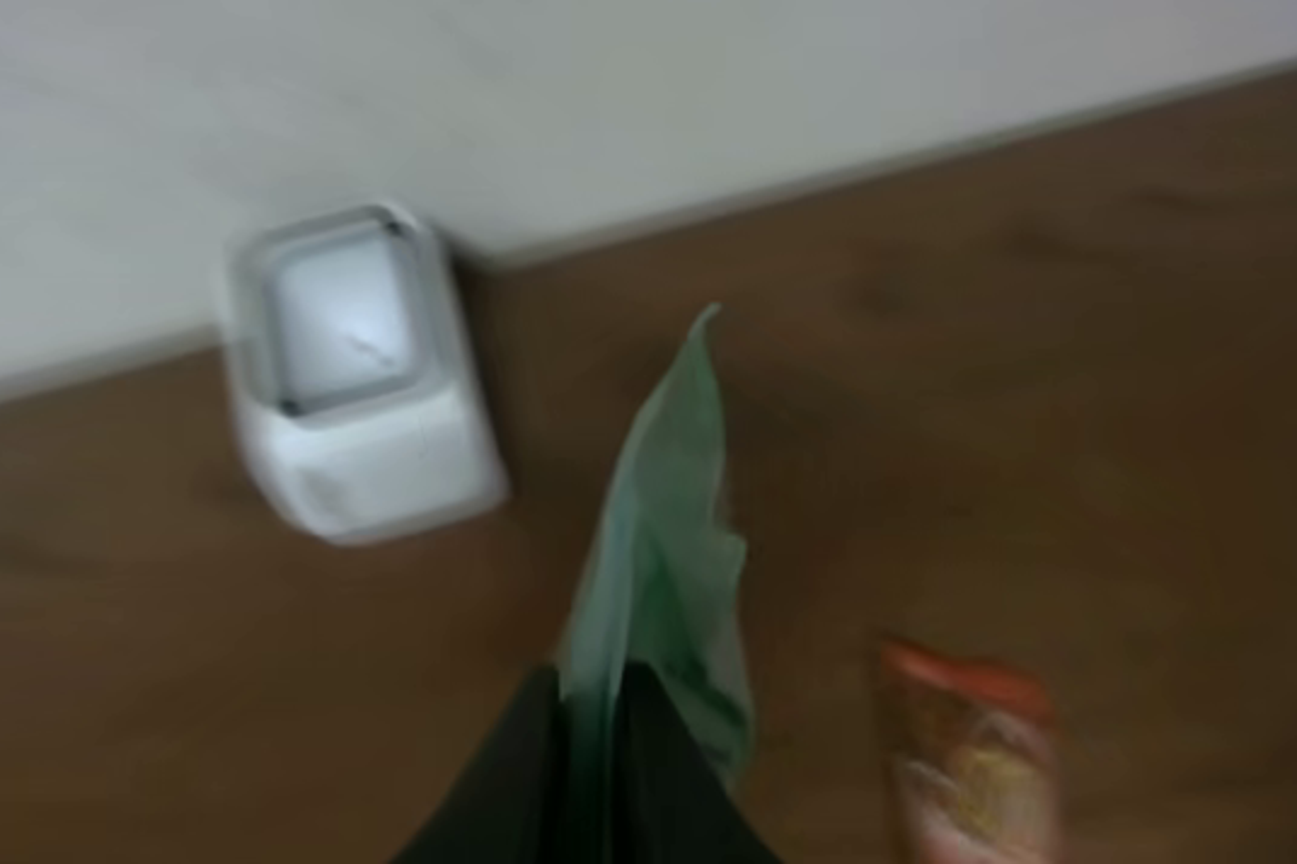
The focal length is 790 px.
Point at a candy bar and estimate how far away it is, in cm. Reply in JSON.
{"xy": [964, 746], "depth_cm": 28.1}
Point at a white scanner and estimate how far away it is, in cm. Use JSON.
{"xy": [359, 369], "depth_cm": 31.2}
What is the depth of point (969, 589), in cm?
31.3
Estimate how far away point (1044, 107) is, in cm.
44.8
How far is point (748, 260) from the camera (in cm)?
41.7
